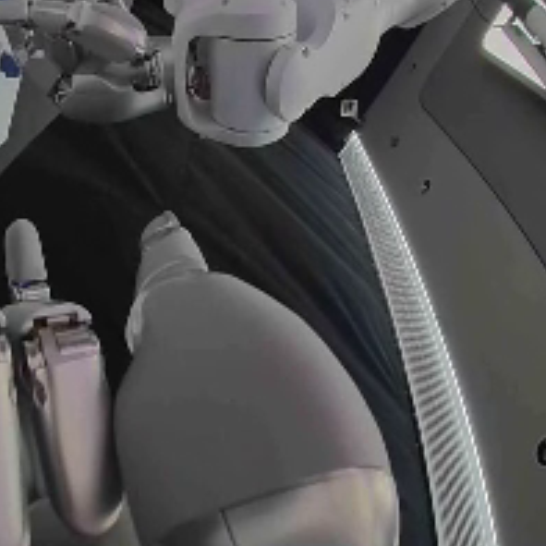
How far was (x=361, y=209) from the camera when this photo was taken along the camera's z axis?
2.64 m

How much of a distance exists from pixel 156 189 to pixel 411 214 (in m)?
1.61

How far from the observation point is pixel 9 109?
0.36 m

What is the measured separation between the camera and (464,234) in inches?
71.19

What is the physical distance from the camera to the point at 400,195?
237.1 centimetres

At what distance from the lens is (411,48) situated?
286.1cm

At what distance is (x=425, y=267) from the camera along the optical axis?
1963 mm

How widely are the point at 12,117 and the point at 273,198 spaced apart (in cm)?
139.7

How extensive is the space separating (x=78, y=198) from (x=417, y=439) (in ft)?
4.79

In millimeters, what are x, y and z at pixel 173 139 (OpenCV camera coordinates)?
(-368, -413, 1375)

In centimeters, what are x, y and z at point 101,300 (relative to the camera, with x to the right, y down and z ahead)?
(-37.9, 5.2, 77.4)

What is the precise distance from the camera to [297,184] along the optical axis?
2094 mm

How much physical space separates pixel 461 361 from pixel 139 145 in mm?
1457

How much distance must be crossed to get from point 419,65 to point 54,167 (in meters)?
2.69

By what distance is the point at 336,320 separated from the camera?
5.095ft

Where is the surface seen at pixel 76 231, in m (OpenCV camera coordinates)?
(-0.467, -0.082, 0.812)

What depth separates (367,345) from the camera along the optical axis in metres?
1.65

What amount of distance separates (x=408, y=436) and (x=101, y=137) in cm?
147.9
